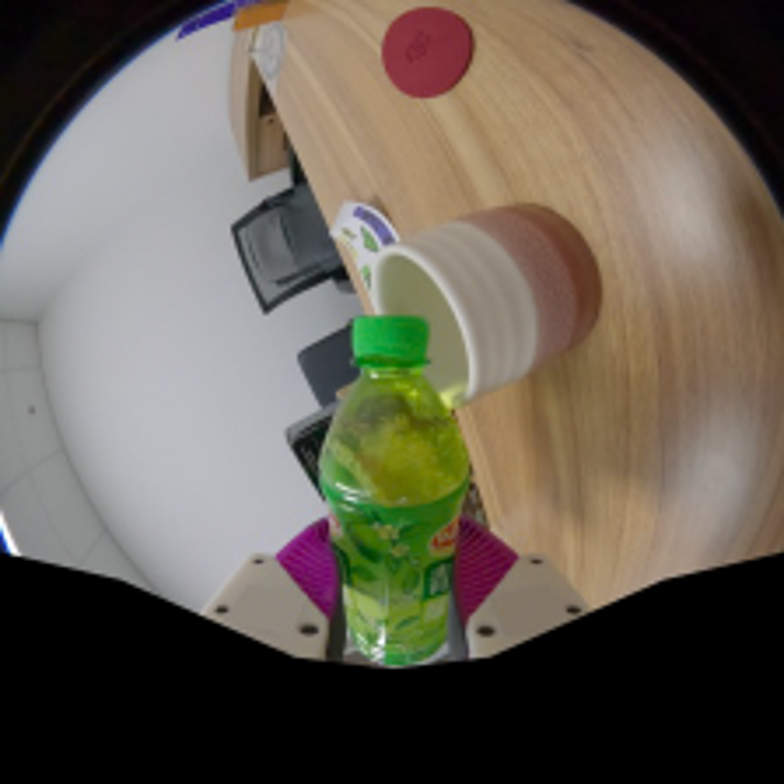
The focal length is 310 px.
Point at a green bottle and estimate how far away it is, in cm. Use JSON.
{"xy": [393, 467], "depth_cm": 8.9}
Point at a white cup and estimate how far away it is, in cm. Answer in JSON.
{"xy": [502, 292], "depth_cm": 9.5}
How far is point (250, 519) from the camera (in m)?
1.45
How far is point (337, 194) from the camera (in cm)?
31.3
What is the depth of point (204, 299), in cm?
124.7
